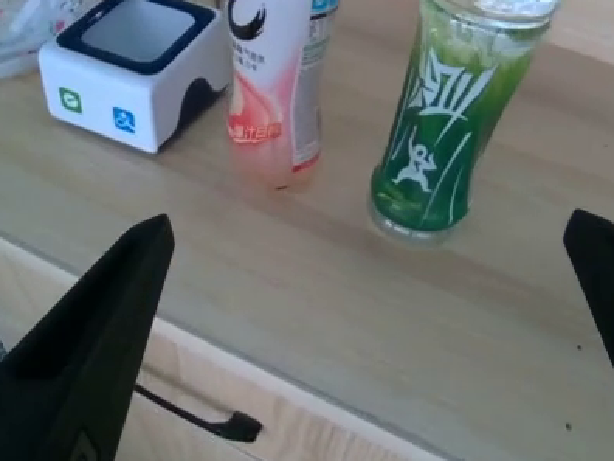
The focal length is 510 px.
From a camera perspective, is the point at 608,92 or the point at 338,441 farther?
the point at 608,92

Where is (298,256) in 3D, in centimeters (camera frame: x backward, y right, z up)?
(-33.6, -0.5, -1.7)

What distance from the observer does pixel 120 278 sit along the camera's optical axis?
0.100 m

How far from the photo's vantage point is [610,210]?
0.383 m

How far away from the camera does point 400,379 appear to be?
28.3cm

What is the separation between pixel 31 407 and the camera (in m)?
0.072

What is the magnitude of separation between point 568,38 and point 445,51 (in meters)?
0.368

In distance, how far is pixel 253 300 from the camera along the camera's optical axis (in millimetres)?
312

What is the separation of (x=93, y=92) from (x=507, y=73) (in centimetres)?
27.4

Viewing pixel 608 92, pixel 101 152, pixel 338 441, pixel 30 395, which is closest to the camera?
pixel 30 395

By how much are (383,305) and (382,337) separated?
2.3 cm

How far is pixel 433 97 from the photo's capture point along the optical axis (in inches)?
10.46

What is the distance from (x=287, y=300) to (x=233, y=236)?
61mm

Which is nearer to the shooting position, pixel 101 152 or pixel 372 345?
pixel 372 345

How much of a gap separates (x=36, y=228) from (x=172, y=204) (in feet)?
0.283

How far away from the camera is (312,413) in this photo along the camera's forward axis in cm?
28.5

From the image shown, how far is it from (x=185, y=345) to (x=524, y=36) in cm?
24.0

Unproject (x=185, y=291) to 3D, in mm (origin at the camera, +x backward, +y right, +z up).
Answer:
(-314, -73, -37)

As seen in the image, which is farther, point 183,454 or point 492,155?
point 183,454

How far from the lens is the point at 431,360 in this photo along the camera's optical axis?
292 millimetres

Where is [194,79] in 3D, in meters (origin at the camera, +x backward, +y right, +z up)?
(-0.396, -0.084, 0.113)

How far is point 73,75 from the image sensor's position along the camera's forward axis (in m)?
0.367

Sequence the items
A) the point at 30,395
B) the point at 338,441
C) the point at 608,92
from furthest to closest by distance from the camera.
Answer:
the point at 608,92 → the point at 338,441 → the point at 30,395
